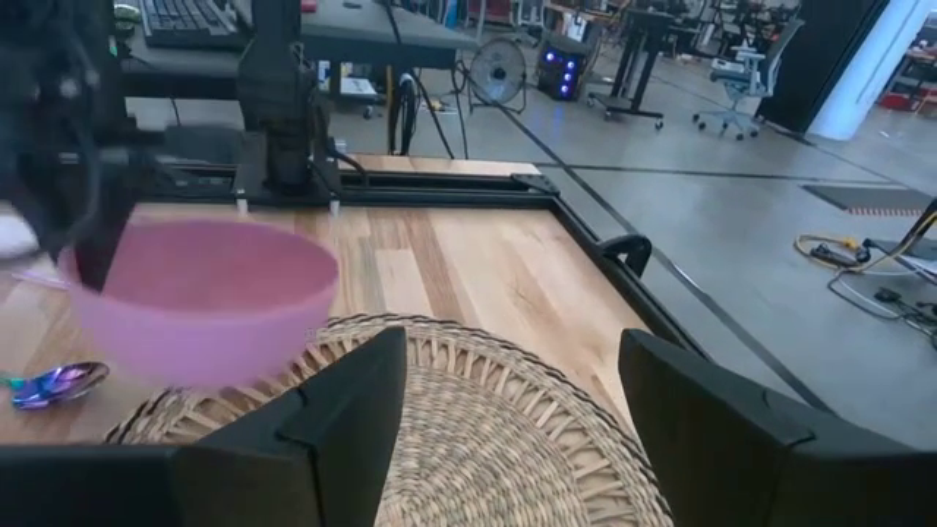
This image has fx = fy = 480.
The spoon: does the gripper go up or down in its camera picture to point straight at it?
To aim directly at the spoon, the end effector must shift, in its own camera frame, down.
What's the camera depth reading for the spoon? Measure in inches.
Relative to the camera, the spoon sits at a depth of 12.5 in.
Align with the spoon: left or right?
From the hand's current position, the spoon is to the left.
